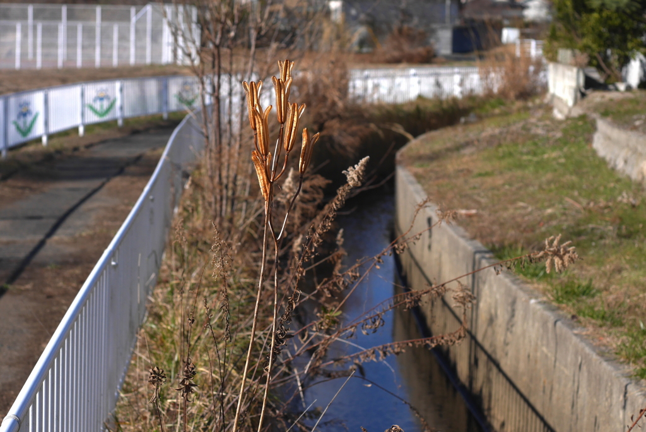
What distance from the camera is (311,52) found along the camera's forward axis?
14.1 m

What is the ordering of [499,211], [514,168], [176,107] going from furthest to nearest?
[176,107] > [514,168] > [499,211]

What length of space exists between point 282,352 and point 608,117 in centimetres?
726

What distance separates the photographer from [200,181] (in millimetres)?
8430

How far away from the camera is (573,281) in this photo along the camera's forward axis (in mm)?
5703

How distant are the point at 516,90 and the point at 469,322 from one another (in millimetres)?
13519

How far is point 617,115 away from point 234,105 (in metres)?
5.78

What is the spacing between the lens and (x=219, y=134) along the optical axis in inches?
288

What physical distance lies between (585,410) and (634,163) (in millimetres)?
5077

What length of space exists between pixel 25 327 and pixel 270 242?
102 inches

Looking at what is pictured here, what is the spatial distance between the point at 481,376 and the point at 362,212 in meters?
8.61

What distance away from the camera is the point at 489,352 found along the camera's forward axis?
6.30m

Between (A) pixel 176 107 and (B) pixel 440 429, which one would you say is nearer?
(B) pixel 440 429

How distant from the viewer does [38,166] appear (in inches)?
456

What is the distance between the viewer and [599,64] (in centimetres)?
1553

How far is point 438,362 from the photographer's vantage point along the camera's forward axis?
304 inches

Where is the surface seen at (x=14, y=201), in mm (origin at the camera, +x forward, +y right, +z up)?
(9336, -3966, 190)

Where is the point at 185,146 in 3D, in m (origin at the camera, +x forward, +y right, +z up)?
(10.78, -2.04, 1.03)

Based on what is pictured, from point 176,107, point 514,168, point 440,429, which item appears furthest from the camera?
point 176,107

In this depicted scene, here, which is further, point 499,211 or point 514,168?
point 514,168

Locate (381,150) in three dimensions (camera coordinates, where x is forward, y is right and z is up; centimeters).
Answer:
(1738, 139, 156)

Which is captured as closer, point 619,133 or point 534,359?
point 534,359

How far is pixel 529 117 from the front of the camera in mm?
14992
